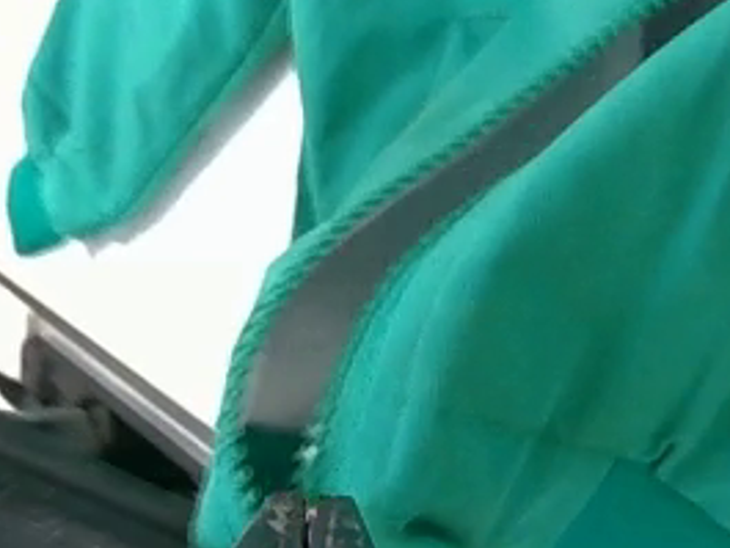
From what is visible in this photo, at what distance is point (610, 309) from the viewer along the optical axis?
17.1 centimetres

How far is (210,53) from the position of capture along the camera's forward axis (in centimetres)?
43.3

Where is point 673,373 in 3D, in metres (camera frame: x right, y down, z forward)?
(0.051, 0.017, 0.178)

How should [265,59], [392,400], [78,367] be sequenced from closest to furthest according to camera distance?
[392,400] < [265,59] < [78,367]

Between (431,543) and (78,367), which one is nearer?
(431,543)

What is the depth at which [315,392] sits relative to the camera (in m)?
0.167

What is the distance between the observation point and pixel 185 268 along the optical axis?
0.503 meters

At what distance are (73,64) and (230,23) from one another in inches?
5.28

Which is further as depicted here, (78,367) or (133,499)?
(78,367)

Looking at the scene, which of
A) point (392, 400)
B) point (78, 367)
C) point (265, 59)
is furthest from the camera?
point (78, 367)

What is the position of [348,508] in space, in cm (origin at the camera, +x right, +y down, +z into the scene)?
(-0.2, 3.0, 13.7)

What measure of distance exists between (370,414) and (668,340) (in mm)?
52

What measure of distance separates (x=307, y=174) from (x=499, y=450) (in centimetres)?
23.3

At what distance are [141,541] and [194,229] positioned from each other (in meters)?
0.335

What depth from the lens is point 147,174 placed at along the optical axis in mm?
490

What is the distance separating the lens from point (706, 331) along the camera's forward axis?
17.7cm

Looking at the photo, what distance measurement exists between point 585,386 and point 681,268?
0.024 metres

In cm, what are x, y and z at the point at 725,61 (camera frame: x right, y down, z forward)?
(5.5, -3.2, 16.8)

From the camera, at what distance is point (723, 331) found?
178 millimetres

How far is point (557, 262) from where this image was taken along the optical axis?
0.165m

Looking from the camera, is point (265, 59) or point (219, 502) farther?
point (265, 59)

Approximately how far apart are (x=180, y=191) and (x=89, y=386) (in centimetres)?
14.0

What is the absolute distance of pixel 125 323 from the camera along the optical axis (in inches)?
21.68
